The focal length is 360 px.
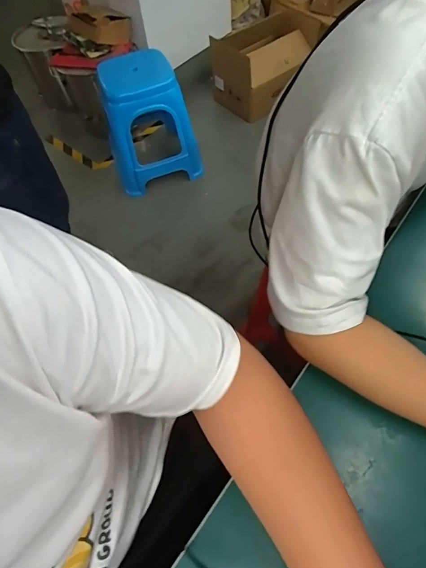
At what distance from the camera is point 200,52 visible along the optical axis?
6.229 feet

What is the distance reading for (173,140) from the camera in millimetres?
1816

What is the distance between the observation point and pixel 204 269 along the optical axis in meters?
1.40

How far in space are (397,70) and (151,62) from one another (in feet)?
4.29

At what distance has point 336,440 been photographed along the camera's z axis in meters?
0.42

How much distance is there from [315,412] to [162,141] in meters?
1.67

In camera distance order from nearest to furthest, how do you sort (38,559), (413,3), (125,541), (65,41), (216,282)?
(38,559) → (413,3) → (125,541) → (216,282) → (65,41)

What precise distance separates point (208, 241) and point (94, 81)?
94.6cm

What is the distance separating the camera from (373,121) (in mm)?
289

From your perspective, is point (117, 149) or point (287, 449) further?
point (117, 149)

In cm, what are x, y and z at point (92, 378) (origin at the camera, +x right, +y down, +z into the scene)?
(-7.4, 5.7, 22.7)

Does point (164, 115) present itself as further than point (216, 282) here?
Yes

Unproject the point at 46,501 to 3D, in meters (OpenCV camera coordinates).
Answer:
(-0.098, 0.127, 0.226)

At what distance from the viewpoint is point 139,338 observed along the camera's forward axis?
24.7 centimetres

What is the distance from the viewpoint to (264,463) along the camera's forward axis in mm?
372

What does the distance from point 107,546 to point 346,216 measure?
40.1cm

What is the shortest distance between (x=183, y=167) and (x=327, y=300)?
131.1 cm

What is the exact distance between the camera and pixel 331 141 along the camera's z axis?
0.32m

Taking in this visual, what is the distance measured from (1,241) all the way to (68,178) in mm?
1757

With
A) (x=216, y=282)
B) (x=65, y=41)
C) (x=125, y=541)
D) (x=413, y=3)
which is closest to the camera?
(x=413, y=3)

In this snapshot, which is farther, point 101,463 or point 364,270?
point 364,270

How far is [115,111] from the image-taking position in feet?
4.27

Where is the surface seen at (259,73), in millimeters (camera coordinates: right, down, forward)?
(222, -1017, 1636)
